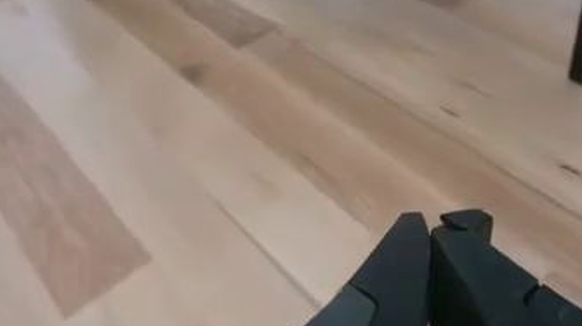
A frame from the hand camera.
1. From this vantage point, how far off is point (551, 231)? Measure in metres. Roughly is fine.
About 0.26 m.
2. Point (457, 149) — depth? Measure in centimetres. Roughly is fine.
About 31 cm.
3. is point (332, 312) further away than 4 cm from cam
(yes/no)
Yes.
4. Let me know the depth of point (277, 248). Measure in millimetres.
About 289 mm.
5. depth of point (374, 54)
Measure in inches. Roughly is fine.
About 15 in.
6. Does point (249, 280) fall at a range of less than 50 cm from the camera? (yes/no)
Yes.
